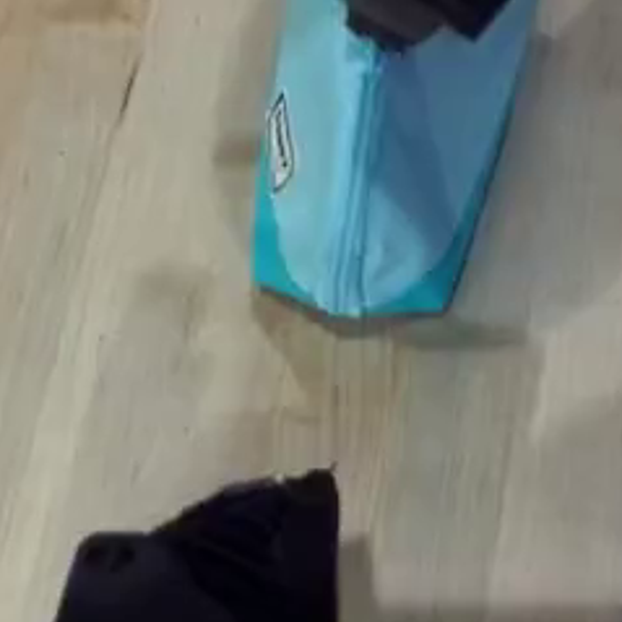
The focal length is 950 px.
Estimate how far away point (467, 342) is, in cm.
36.2
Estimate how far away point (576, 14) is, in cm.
39.3
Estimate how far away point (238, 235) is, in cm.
38.4
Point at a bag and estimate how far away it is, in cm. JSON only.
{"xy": [386, 118], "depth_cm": 28.7}
